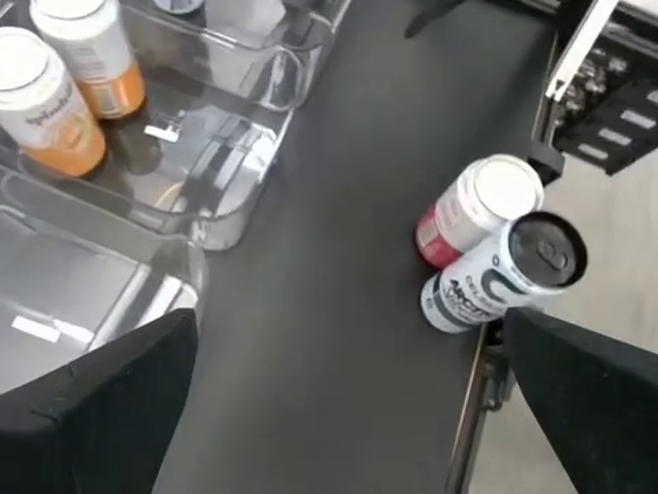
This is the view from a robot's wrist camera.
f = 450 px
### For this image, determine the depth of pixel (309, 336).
Roughly 40.5 centimetres from the viewpoint.

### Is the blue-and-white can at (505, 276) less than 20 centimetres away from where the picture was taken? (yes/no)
no

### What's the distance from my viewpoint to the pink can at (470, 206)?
About 34.7 centimetres.

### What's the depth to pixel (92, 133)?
About 39.0 centimetres from the camera.

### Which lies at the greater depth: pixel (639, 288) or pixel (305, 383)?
Probably pixel (639, 288).

